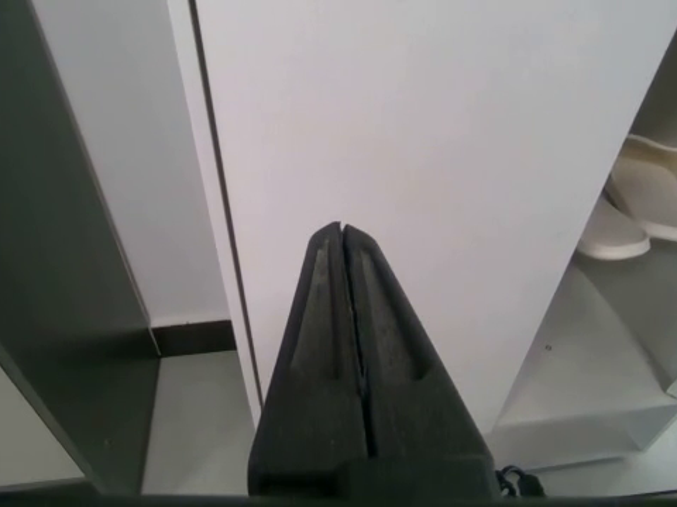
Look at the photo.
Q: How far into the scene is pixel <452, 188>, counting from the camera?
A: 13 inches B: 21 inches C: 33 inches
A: A: 13 inches
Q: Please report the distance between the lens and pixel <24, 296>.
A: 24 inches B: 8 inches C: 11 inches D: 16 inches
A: D: 16 inches
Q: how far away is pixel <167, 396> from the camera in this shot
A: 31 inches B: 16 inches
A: A: 31 inches
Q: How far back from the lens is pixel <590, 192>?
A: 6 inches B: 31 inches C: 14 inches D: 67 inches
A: C: 14 inches
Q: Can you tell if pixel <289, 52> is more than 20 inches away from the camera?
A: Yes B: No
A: B: No
